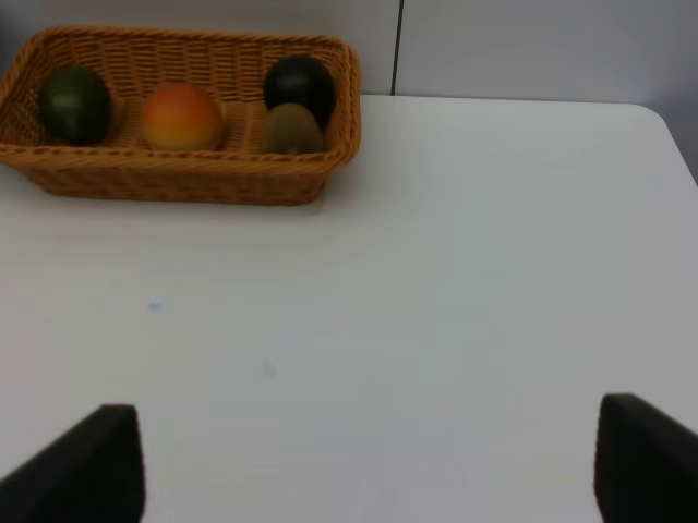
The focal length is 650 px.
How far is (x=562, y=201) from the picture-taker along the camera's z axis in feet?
1.715

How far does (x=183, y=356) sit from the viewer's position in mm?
414

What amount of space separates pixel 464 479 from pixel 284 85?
310mm

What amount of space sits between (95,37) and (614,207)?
1.452ft

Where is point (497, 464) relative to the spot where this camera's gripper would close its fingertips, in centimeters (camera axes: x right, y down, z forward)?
(8.0, 8.1, 25.0)

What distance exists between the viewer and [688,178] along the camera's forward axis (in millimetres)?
546

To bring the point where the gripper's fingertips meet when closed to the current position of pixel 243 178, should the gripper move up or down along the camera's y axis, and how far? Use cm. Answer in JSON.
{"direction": "up", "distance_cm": 9.3}

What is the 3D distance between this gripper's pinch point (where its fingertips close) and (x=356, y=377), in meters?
0.289

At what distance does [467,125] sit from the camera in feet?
1.928

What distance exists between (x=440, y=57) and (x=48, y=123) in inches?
12.92

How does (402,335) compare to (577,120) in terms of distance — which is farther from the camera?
(577,120)

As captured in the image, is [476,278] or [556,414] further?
[476,278]

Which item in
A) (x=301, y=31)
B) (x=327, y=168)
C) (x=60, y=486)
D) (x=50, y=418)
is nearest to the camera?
(x=60, y=486)

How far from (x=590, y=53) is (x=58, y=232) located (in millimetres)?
461

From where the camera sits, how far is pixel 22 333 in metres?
0.424

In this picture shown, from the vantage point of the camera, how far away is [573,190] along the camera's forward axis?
53.1 cm

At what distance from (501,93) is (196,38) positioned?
10.82 inches

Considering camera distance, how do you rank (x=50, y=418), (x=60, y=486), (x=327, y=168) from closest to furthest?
(x=60, y=486)
(x=50, y=418)
(x=327, y=168)

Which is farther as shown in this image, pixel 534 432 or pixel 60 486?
pixel 534 432

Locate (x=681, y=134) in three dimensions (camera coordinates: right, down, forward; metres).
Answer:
(0.321, -0.126, 0.638)

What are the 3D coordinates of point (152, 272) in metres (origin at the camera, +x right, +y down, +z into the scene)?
(-0.136, 0.005, 0.461)

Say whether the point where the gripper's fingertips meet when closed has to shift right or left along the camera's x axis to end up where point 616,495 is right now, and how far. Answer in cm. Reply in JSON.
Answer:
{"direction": "right", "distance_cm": 4.5}

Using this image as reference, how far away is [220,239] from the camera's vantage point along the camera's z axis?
485 millimetres

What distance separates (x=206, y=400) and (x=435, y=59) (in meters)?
0.363

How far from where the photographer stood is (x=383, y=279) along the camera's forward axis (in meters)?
0.461

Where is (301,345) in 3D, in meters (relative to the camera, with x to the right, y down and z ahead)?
(-0.029, 0.052, 0.422)

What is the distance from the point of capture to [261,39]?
0.542 metres
